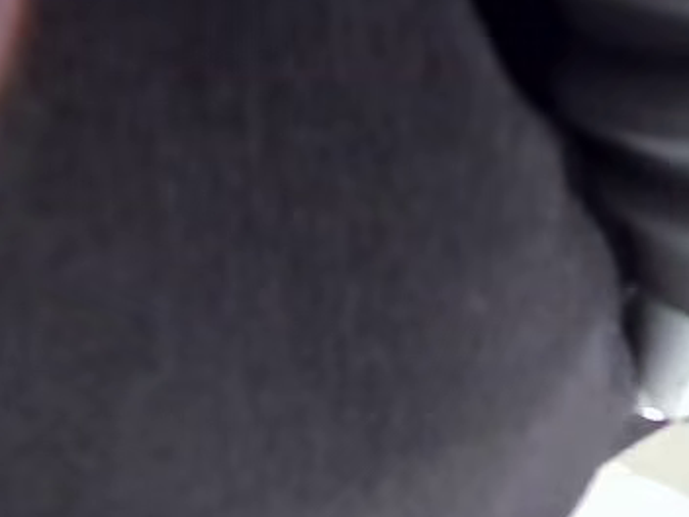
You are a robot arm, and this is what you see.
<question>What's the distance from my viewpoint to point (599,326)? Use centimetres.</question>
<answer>Its depth is about 7.2cm.</answer>
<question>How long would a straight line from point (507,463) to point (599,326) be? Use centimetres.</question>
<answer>About 2.1cm, straight-line.</answer>
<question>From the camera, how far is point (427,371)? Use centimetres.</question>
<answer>Maybe 6.3cm.</answer>
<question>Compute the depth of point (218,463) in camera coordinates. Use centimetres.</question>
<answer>Close to 6.3cm.</answer>
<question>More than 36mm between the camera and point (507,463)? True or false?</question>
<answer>true</answer>
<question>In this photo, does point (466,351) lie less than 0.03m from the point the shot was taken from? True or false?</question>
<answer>false</answer>
